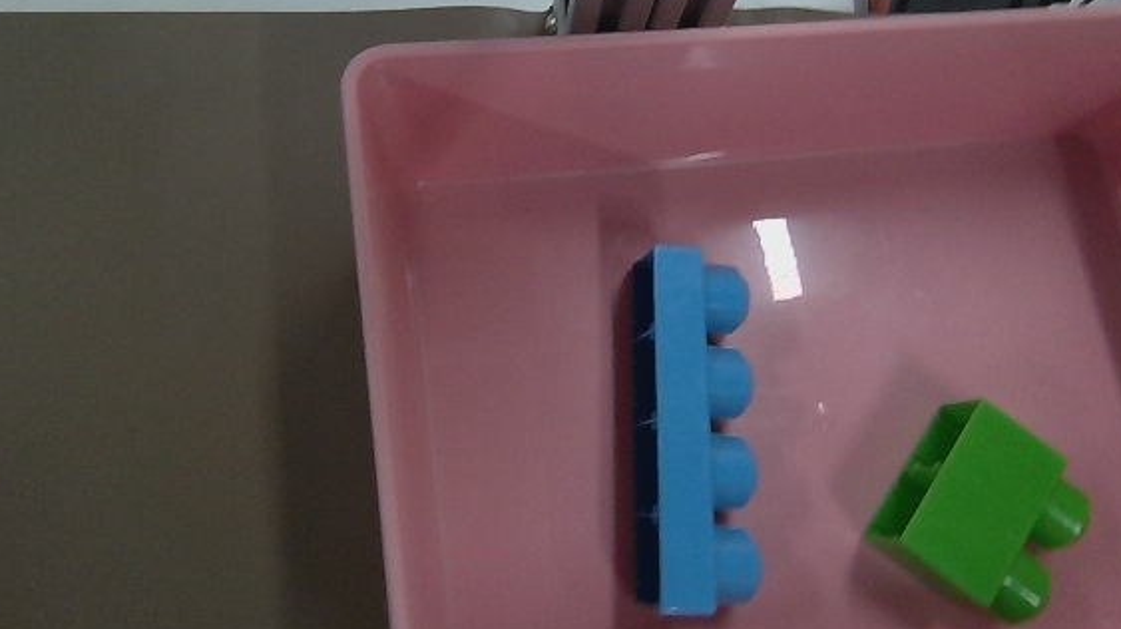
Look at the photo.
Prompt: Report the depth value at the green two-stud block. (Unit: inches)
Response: 13 in

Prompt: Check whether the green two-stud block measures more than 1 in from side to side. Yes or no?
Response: Yes

